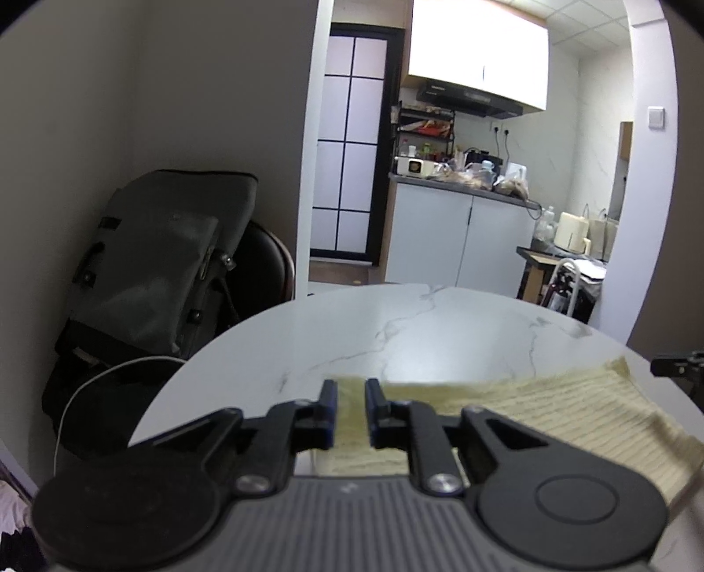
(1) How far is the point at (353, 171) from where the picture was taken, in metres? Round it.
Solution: About 2.3 m.
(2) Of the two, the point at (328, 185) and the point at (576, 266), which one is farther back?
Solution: The point at (328, 185).
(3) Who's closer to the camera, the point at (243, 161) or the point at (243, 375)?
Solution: The point at (243, 375).
